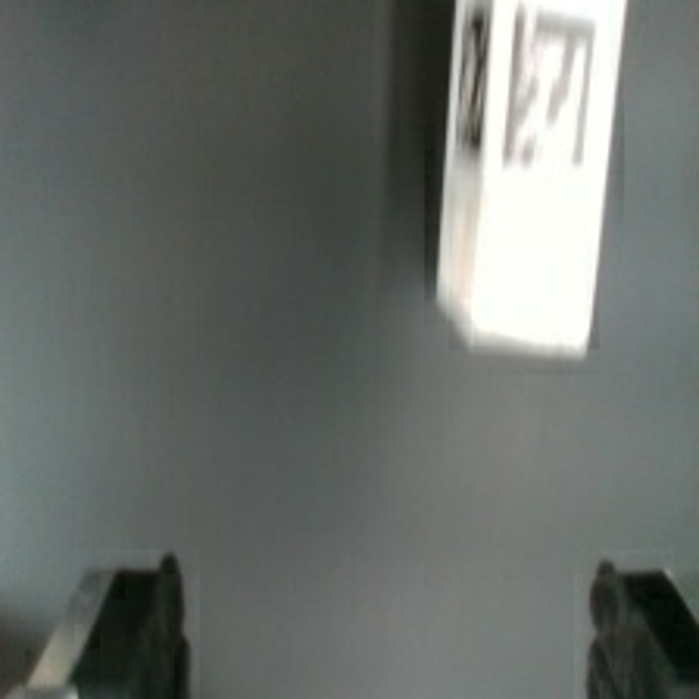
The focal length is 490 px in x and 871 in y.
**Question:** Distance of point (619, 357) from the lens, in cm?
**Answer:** 16.2 cm

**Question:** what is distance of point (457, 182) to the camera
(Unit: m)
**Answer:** 0.134 m

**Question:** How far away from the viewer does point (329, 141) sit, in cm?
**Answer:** 14.0 cm

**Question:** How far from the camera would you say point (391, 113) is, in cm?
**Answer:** 14.1 cm

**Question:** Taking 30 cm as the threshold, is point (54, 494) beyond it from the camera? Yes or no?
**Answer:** No

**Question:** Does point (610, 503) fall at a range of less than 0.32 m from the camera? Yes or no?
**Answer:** Yes

